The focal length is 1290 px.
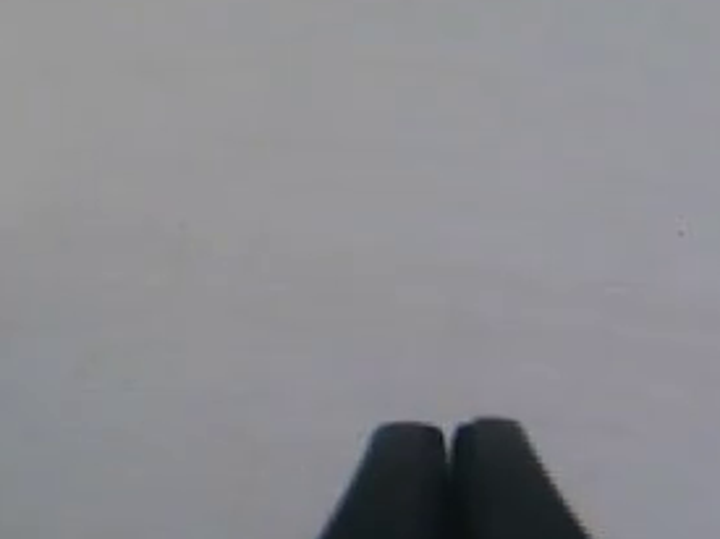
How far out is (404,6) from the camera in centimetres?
29.3

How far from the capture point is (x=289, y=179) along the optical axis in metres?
0.293

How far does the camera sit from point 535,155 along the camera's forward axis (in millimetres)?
294

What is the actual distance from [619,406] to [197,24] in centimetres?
12.9

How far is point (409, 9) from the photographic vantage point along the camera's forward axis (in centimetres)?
29.3

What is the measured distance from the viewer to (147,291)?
0.292m

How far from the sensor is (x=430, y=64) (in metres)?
0.294

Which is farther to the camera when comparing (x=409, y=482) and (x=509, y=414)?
(x=509, y=414)

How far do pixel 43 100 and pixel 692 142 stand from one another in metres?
0.148

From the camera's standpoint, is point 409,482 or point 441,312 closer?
point 409,482

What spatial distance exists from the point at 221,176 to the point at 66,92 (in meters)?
0.039

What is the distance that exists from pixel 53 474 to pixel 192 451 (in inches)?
1.18

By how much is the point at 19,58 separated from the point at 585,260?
13.5cm

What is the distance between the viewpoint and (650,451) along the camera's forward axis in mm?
295

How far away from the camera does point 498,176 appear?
294 millimetres

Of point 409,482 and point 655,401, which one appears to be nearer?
point 409,482

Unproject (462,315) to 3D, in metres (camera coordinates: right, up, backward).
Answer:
(0.023, -0.010, -0.294)

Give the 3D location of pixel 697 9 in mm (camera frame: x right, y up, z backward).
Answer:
(79, 61, -295)

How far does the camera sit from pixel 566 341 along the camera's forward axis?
11.60 inches

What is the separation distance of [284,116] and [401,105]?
27 millimetres

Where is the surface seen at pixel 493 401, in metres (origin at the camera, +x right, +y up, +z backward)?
(0.030, -0.030, -0.294)
